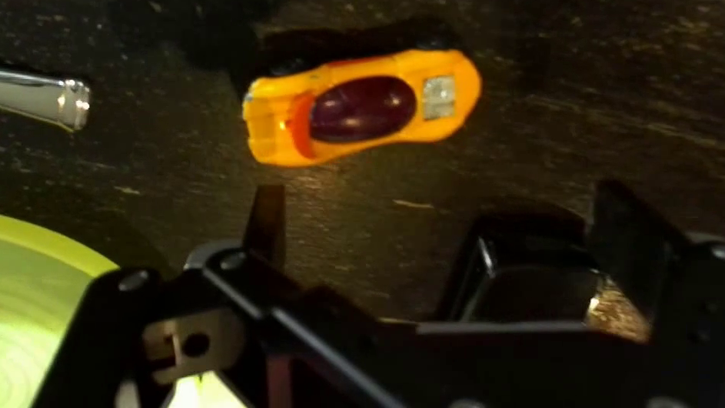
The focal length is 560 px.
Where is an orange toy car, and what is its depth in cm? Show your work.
Location: (364, 108)
Endpoints: (248, 127), (480, 83)
Size in the image = sqrt((480 - 248)**2 + (127 - 83)**2) = 236 px
Real size ~ 7.5 cm
Depth = focal length * real size / size in the image = 560 * 7.5 / 236 = 17.8 cm
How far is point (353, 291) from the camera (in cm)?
23.3
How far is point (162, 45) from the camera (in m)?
0.175
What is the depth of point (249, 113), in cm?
17.0
